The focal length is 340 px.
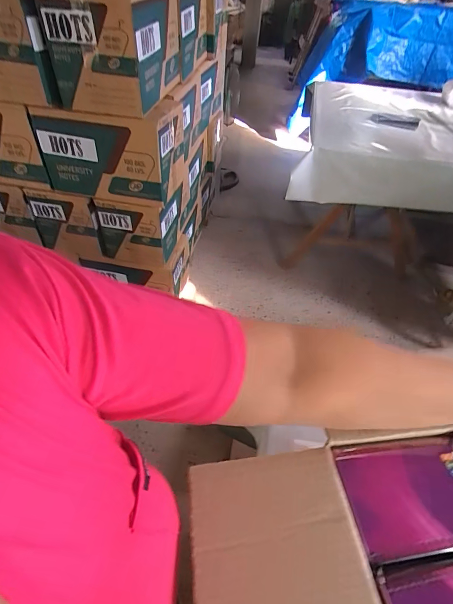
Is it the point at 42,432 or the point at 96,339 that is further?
the point at 96,339

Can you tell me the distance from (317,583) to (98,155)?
1220 mm

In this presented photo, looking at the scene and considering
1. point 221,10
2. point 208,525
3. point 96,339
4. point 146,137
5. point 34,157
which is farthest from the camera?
point 221,10

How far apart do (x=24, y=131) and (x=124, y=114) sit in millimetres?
364

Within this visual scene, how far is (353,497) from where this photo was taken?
0.31 meters

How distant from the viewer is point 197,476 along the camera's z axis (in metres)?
0.32

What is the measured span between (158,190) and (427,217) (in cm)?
189.9

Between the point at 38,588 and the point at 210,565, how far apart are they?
15.0cm

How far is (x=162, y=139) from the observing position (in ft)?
3.56

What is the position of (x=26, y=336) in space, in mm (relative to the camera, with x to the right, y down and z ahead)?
(-110, 19, 184)

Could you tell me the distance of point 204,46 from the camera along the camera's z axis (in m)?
1.50

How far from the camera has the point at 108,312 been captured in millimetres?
217

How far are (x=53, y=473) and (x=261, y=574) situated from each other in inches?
7.73

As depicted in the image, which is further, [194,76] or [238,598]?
[194,76]

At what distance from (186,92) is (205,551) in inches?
58.38

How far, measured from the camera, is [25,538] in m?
0.17

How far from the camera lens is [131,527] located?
0.25 meters

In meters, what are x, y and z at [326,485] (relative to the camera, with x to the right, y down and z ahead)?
(0.093, 0.171, 0.313)

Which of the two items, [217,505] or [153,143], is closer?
[217,505]

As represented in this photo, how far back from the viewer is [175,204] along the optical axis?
4.594ft

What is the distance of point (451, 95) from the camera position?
2020 mm

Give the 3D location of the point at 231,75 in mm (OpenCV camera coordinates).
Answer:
(38, -1613, 2391)

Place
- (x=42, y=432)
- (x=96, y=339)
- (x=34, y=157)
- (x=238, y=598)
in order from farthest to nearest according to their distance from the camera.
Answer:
(x=34, y=157), (x=238, y=598), (x=96, y=339), (x=42, y=432)
